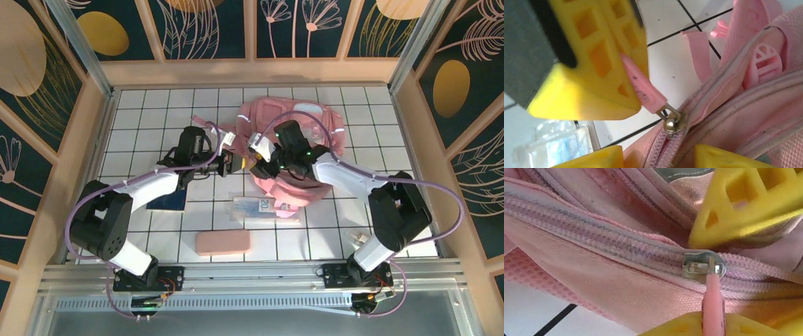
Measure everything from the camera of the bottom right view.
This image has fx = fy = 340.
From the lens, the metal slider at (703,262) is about 4 in away.
